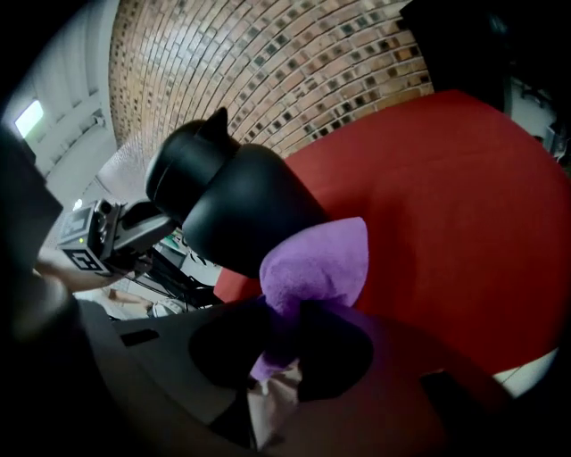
The camera sees the purple cloth at (317, 267) at a depth of 9.5 cm.
The distance between the lens and the spot at (332, 125) is 57.5 cm.
In camera coordinates, the spot at (318, 187) has a depth of 29.9 cm.
Comparing how far the spot at (393, 287) and the spot at (308, 108) are from the camera, the nearer is the spot at (393, 287).
Seen from the camera, the spot at (276, 270) lies at a depth of 9.5 cm.
From the spot at (276, 270) to the purple cloth at (317, 267) it is 3.0 cm.
The camera is separated from the spot at (402, 239) by 12.9 cm.
